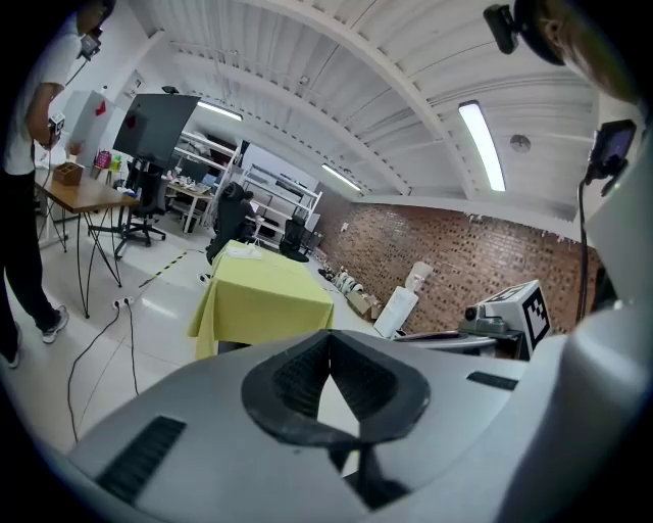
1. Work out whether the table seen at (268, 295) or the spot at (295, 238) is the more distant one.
the spot at (295, 238)
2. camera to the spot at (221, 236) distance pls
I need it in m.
around 1.20 m
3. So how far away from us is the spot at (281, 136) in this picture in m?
around 3.20 m
